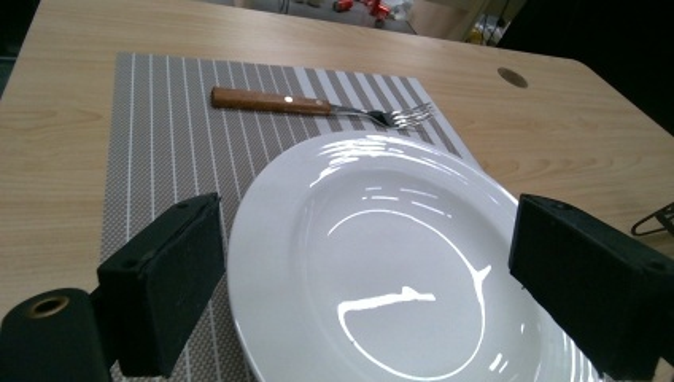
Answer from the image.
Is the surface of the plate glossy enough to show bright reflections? Yes, it is.
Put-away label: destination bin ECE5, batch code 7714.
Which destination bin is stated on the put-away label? Bin ECE5
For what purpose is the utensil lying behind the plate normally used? It is normally used for picking up and eating food.
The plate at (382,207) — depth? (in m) 0.241 m
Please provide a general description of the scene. A white plate and a fork with a brown wooden handle lie on a grey striped placemat on a light wooden table. Two dark gripper fingers are visible on either side of the plate. Some blurred red items appear in the background at the top.
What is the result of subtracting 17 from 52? 35
